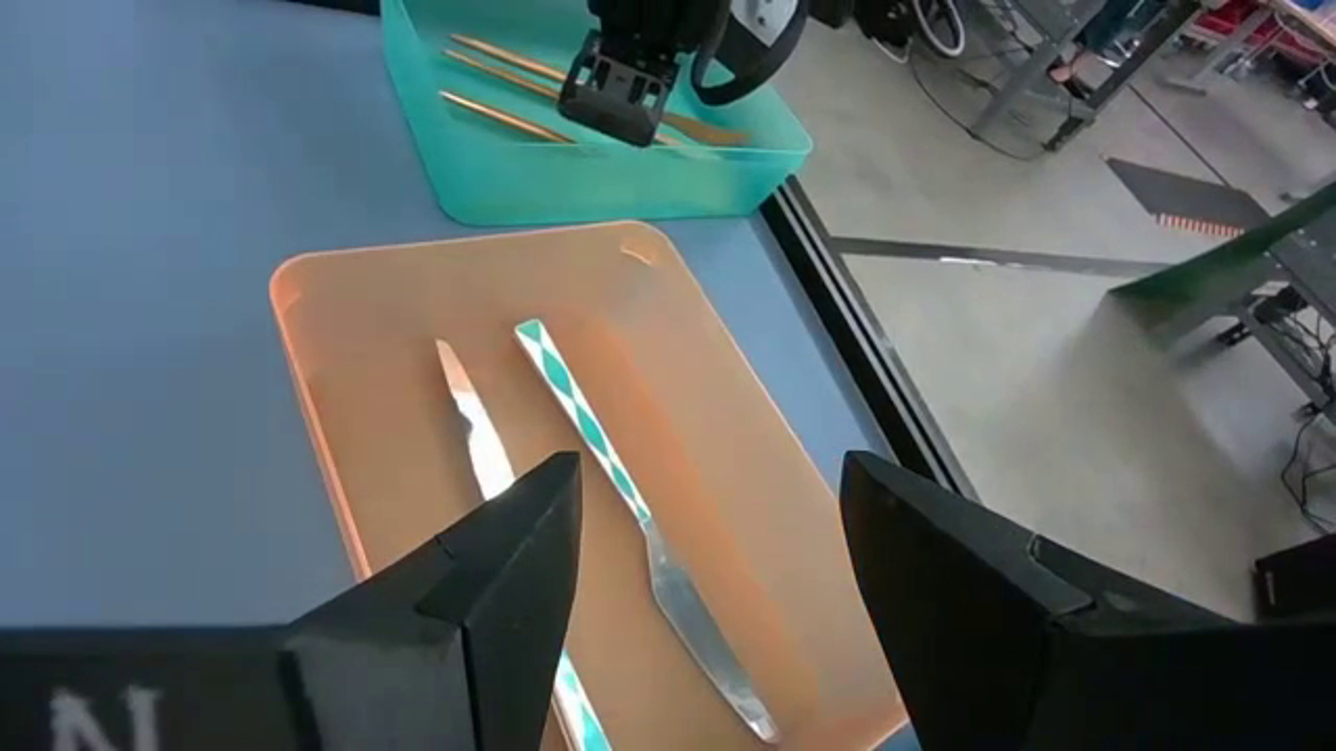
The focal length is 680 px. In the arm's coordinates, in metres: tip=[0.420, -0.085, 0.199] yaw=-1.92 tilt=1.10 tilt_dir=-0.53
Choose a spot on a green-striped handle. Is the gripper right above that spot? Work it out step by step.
Green-striped handle: at (598, 441)
Spot straight below the gripper: (510, 750)
Error right in the picture: about 0.019 m
Error up in the picture: about 0.134 m
Picture right, in the arm's axes = (cos(yaw), sin(yaw)) = (cos(-1.92), sin(-1.92)) = (-0.342, -0.940)
Picture up, in the arm's axes = (-sin(yaw), cos(yaw)) = (0.940, -0.342)
Move = error right * picture right + error up * picture up = 0.019 * (-0.342, -0.940) + 0.134 * (0.940, -0.342) = (0.119, -0.064) m
New position = tip + move = (0.420, -0.085) + (0.119, -0.064) = (0.539, -0.149) m
Distance to move = sqrt(0.119^2 + (-0.064)^2) = 0.135 m
Lined up (within 0.02 m)? 0.135 >= 0.02, so no
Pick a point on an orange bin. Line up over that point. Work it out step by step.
Orange bin: at (332, 397)
Spot straight below the gripper: (510, 750)
Error right in the picture: about -0.101 m
Error up in the picture: about 0.131 m
Picture right, in the arm's axes = (cos(yaw), sin(yaw)) = (cos(-1.92), sin(-1.92)) = (-0.342, -0.940)
Picture up, in the arm's axes = (-sin(yaw), cos(yaw)) = (0.940, -0.342)
Move = error right * picture right + error up * picture up = -0.101 * (-0.342, -0.940) + 0.131 * (0.940, -0.342) = (0.158, 0.050) m
New position = tip + move = (0.420, -0.085) + (0.158, 0.050) = (0.578, -0.035) m
Distance to move = sqrt(0.158^2 + 0.050^2) = 0.166 m
Lined up to begin with (within 0.02 m)? 0.166 >= 0.02, so no
